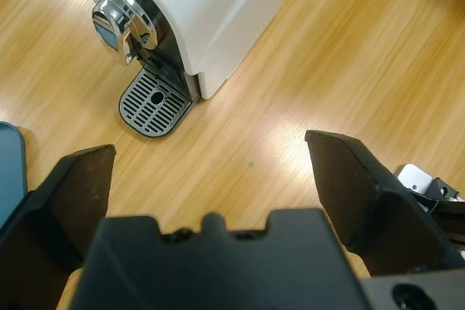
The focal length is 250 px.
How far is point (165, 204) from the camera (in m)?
0.345
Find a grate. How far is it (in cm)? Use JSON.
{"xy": [153, 108], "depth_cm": 33.5}
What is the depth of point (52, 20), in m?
0.379
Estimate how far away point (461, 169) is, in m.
0.339
